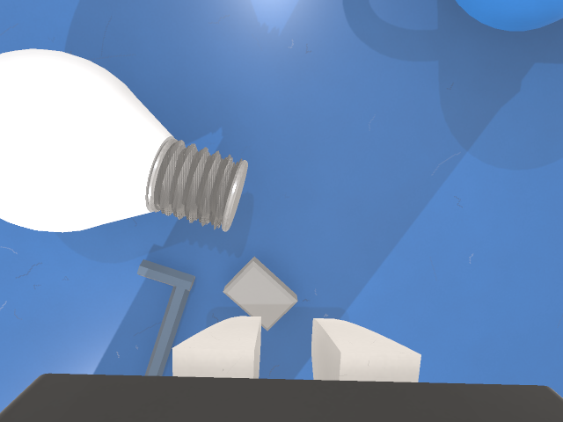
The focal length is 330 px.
Give me the depth of the bulb seen at (97, 152). Give it in cm. 9.0 cm
Depth reading at pixel (93, 271) (cm)? 14.5 cm
what depth is the hex key seen at (171, 313) at
Give it in cm. 14.2 cm
